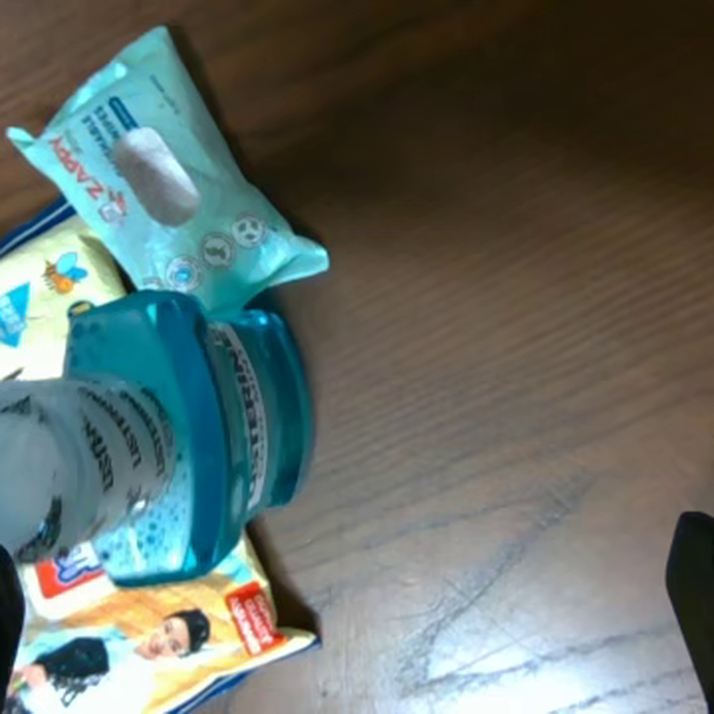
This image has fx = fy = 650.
- is the mint-green packet left of your jaws?
[a] No
[b] Yes
- b
- Considering only down and up in the image, which one backs the gripper off from the mint-green packet?
[a] down
[b] up
- a
